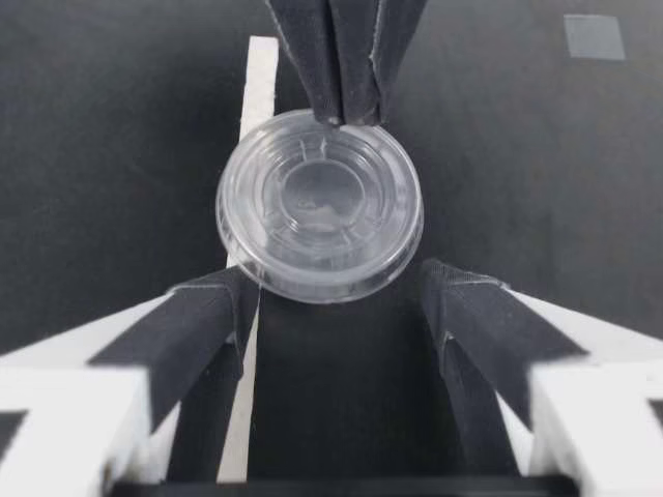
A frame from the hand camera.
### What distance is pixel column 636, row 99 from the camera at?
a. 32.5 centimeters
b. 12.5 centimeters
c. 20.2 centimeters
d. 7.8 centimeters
c

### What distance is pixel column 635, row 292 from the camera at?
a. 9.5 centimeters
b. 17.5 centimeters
b

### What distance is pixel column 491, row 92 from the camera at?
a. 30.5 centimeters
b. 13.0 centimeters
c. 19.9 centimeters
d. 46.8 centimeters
c

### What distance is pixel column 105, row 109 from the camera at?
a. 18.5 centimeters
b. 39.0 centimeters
a

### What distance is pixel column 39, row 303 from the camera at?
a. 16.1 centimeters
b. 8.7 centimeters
a

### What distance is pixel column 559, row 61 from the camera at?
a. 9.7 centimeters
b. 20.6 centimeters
b

